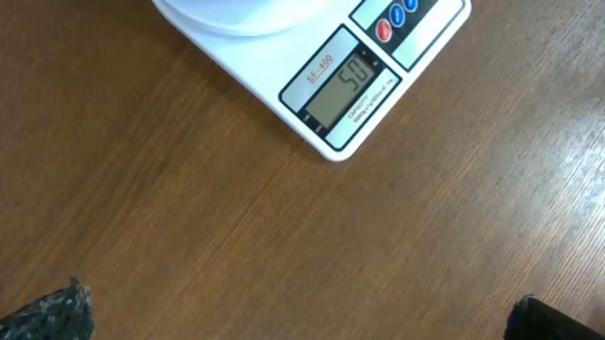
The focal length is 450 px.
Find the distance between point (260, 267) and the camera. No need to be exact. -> 0.30 m
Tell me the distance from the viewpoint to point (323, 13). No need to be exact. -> 0.30 m
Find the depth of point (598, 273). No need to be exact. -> 0.31 m
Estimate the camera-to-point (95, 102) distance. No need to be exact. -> 0.31 m
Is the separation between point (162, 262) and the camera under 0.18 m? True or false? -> False
